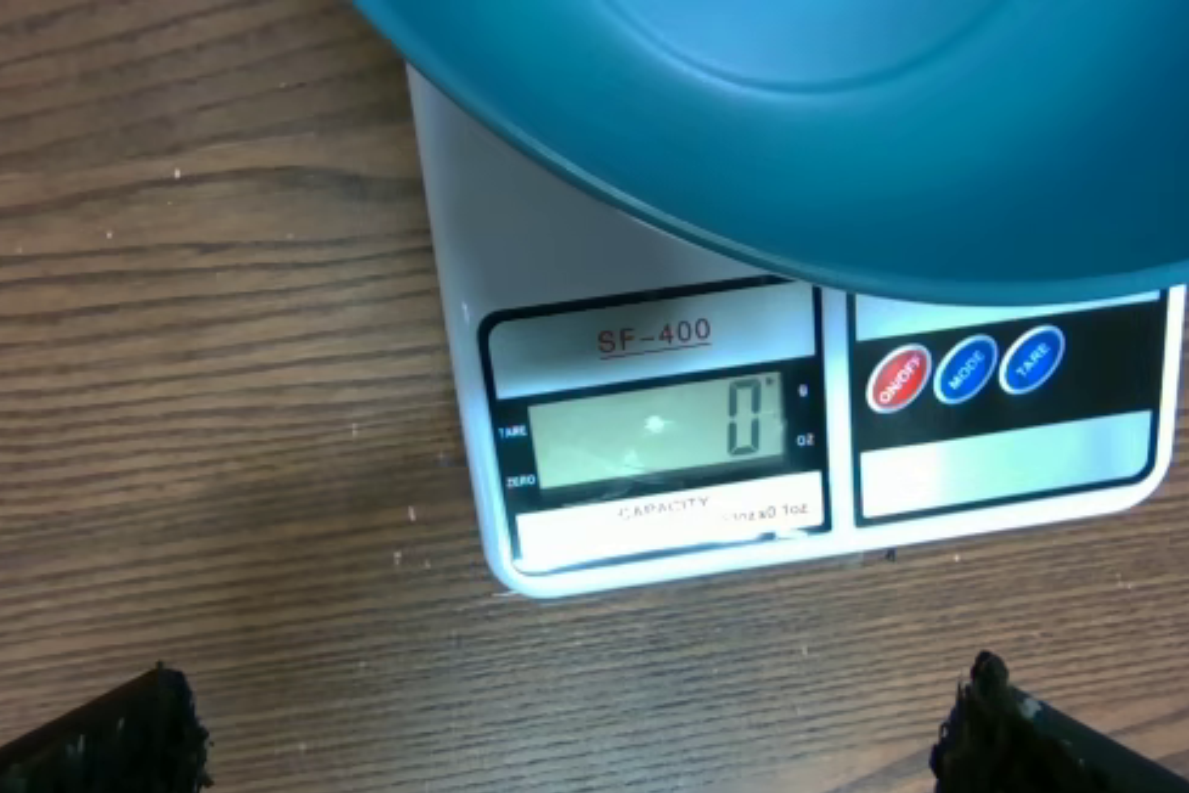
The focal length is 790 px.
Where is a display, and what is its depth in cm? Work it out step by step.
Location: (701, 424)
Endpoints: (535, 448), (784, 413)
Apparent size = √((784 − 535)² + (448 − 413)²) = 251 px
True size ≈ 5.2 cm
Distance = focal length × true size ÷ apparent size = 790 × 5.2 ÷ 251 = 16.4 cm
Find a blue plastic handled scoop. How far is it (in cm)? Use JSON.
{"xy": [934, 149], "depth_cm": 13.7}
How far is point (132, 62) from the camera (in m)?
0.162
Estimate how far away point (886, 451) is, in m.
0.167
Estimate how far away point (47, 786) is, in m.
0.070
